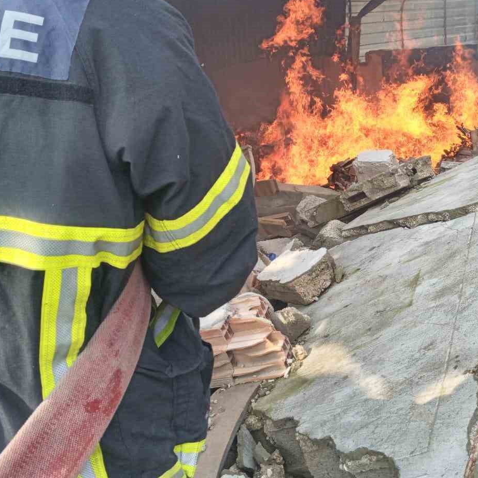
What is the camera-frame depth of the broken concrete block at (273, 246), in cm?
534.8
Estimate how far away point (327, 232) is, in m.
4.625
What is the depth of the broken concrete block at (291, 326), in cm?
328.5
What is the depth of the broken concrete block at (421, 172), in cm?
542.2
